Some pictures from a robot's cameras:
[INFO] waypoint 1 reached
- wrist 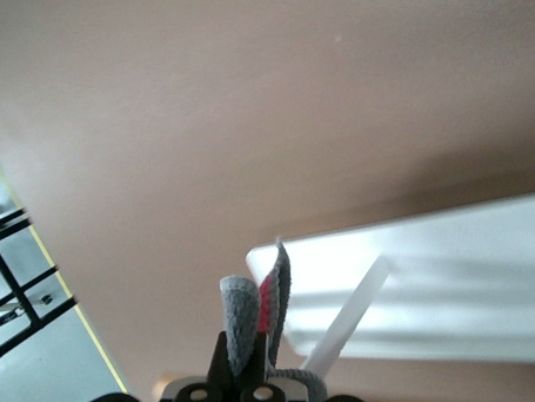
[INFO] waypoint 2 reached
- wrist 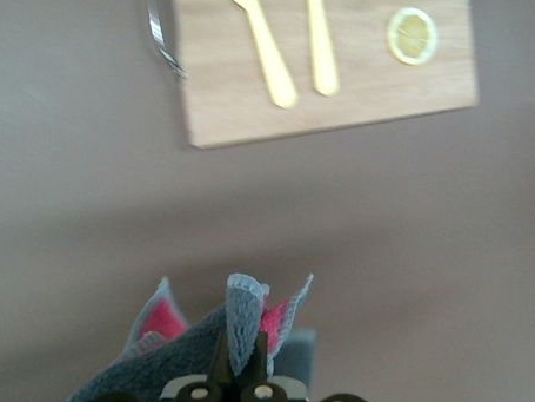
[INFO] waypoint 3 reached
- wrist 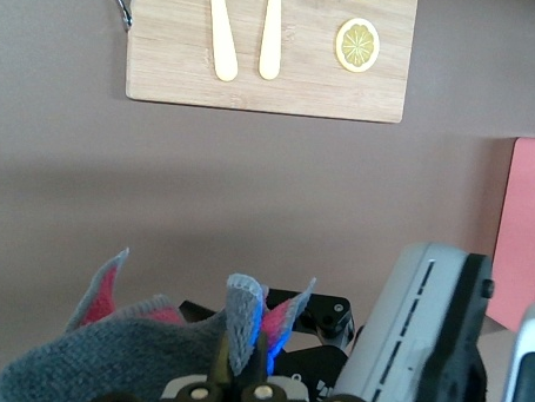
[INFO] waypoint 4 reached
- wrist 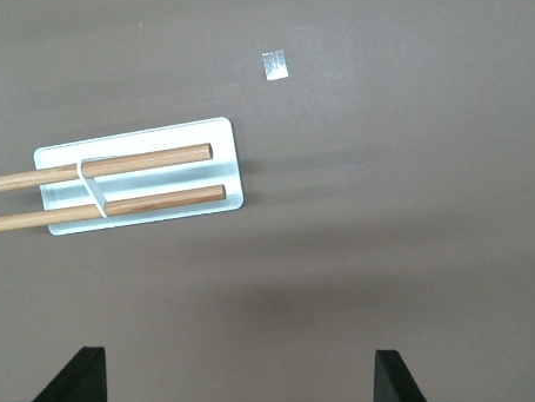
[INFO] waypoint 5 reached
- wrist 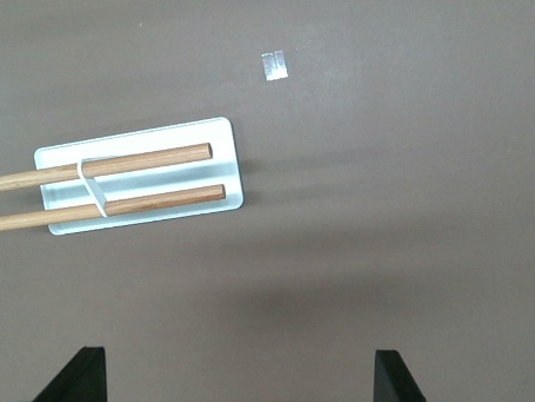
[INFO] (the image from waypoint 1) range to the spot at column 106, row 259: 54.3 cm
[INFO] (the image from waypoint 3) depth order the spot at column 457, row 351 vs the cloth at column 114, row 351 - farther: the spot at column 457, row 351
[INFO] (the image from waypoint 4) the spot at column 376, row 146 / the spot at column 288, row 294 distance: 19.8 cm
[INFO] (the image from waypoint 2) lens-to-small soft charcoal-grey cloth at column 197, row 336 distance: 16.4 cm
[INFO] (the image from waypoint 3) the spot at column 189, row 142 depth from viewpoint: 46.2 cm
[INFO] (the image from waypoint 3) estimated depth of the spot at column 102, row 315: 21.3 cm
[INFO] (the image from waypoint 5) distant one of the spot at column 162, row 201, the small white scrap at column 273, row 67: the small white scrap at column 273, row 67
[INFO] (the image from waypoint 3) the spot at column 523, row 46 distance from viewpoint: 68.3 cm
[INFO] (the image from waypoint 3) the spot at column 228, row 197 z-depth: 49.7 cm
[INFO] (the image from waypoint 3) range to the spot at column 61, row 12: 38.1 cm
